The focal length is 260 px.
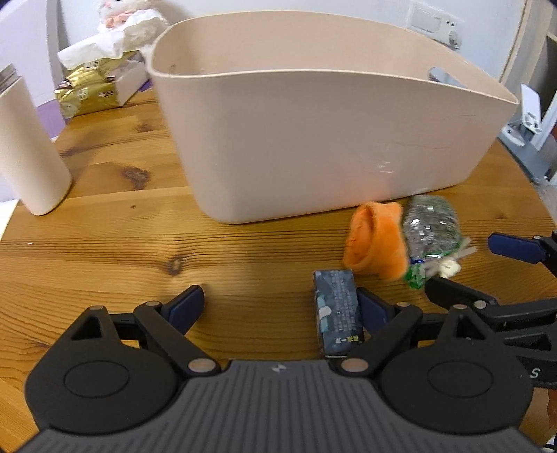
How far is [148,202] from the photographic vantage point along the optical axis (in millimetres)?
201

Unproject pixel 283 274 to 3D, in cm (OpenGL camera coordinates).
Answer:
(0.2, -3.1, -17.0)

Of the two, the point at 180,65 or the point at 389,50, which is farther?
the point at 389,50

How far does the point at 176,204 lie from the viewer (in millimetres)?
200

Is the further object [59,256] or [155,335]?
[59,256]

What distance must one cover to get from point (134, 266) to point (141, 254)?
0.036ft

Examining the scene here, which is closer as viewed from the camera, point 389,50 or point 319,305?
point 319,305

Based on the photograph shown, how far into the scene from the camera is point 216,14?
0.633ft

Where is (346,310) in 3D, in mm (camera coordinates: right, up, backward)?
(35, -43, -127)

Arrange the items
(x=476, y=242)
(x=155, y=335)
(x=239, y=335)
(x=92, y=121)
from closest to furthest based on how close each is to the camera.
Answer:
(x=155, y=335)
(x=239, y=335)
(x=476, y=242)
(x=92, y=121)

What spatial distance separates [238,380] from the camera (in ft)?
0.178

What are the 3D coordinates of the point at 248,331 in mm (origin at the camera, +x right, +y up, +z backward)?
(-19, -63, -147)

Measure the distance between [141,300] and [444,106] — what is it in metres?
0.226

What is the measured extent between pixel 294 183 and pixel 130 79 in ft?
1.148

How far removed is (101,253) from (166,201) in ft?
0.234

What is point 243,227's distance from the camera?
0.190 m

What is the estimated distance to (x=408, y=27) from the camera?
41.0 cm

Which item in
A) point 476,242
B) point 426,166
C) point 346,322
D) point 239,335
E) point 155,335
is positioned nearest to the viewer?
point 155,335

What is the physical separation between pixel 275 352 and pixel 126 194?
183mm

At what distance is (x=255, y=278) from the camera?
6.59 inches

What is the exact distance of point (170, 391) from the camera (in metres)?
0.047

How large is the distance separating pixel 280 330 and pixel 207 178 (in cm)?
9.9

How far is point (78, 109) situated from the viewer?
291 mm
